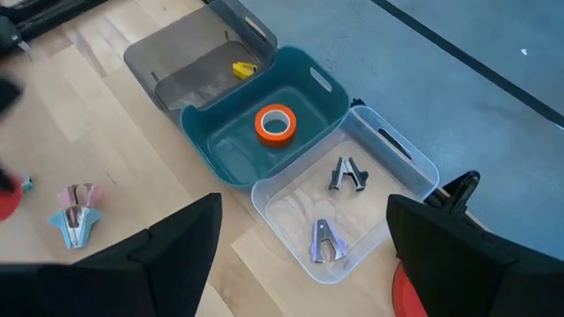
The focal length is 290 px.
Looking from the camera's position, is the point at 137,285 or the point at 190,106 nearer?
the point at 137,285

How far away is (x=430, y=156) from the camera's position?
1.28m

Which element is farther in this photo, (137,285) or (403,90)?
(403,90)

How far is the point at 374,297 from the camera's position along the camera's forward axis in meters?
0.36

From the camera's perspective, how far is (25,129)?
0.45m

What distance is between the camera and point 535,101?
1402 millimetres

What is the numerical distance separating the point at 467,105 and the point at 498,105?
0.15 metres

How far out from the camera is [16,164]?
16.87 inches

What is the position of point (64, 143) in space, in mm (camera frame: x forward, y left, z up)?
(441, 335, 21)

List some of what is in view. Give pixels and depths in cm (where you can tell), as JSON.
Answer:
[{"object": "orange tape roll", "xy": [277, 123], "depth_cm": 43.8}, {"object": "clear bin", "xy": [405, 158]}]

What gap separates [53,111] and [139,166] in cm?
18.8

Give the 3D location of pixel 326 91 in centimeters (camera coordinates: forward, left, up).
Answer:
(41.4, -6.7, 9.6)

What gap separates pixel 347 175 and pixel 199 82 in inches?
11.28

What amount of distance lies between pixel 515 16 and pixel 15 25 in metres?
2.23

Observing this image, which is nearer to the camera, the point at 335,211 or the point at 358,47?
the point at 335,211

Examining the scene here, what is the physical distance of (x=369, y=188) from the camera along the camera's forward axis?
408 millimetres

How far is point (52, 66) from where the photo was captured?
0.50m

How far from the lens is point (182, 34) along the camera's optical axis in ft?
1.59
